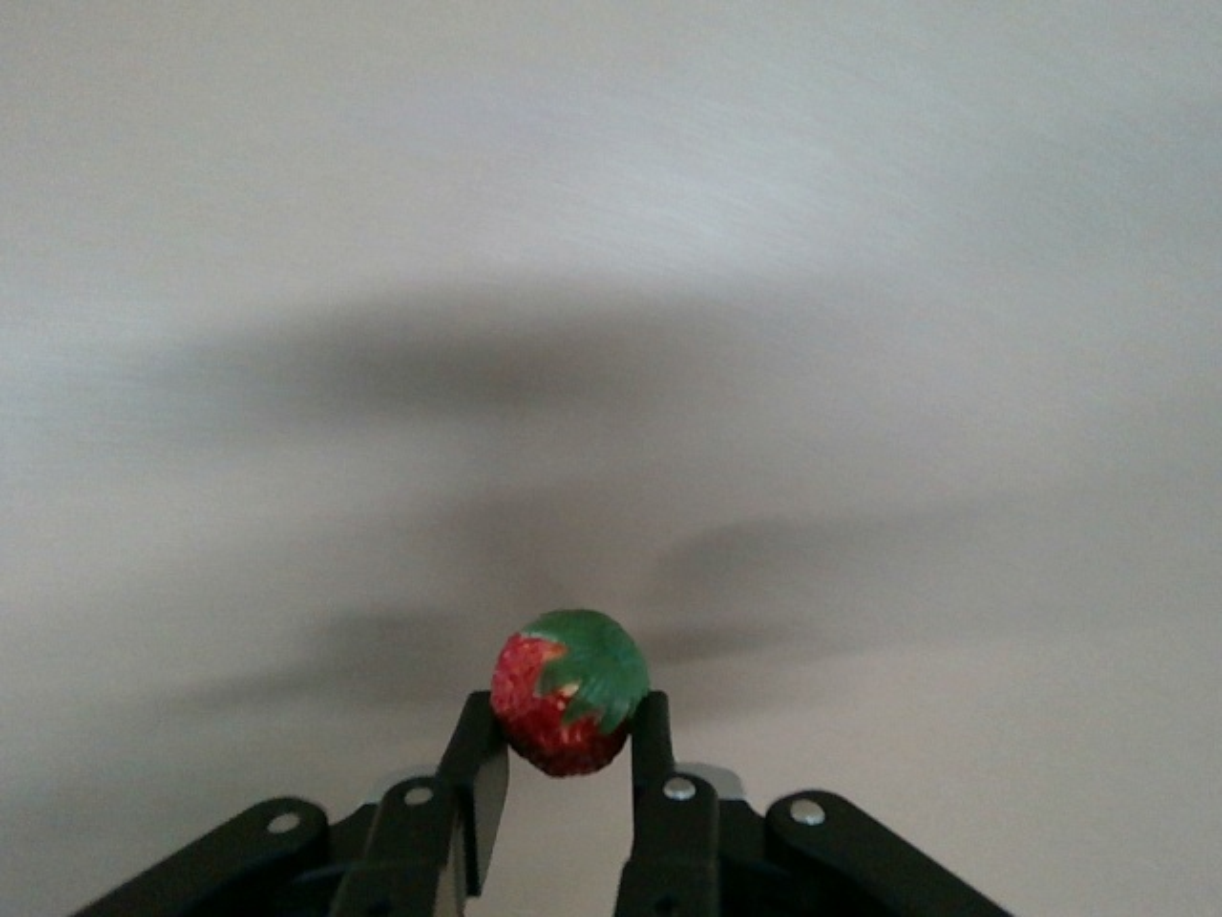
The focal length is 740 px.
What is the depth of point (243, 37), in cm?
16.6
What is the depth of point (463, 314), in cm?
18.1
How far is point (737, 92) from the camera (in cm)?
16.9
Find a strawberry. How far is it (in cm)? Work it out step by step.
Position in the image: (569, 679)
Edge pixels: (531, 761), (603, 616)
Span in the image = sqrt((603 - 531)^2 + (761 - 616)^2) = 162 px
Actual span ≈ 3.2 cm
Depth = focal length * actual span / span in the image = 740 * 3.2 / 162 = 14.6 cm
